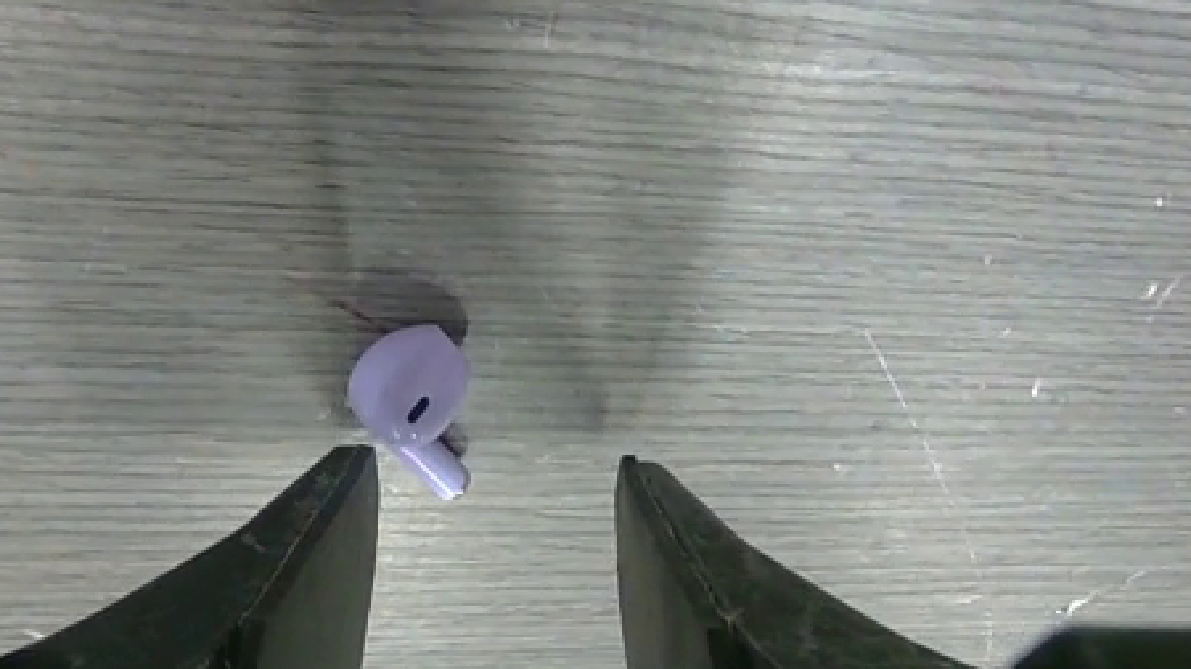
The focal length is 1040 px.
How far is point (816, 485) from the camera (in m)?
0.173
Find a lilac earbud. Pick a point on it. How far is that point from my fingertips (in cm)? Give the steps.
Where the fingertips would meet: at (490, 470), depth ≈ 14.9 cm
Lilac earbud: at (408, 382), depth ≈ 13.9 cm
Ahead = object depth − fingertip depth = 13.9 − 14.9 = -1.0 cm
Right of the fingertips ≈ -1.1 cm
Down from the fingertips ≈ -1.3 cm
Straight-line distance = √(ahead² + right² + down²) = √((-1.0)² + (-1.1)² + (-1.3)²) = 2.0 cm
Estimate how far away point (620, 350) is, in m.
0.148
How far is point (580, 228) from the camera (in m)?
0.133
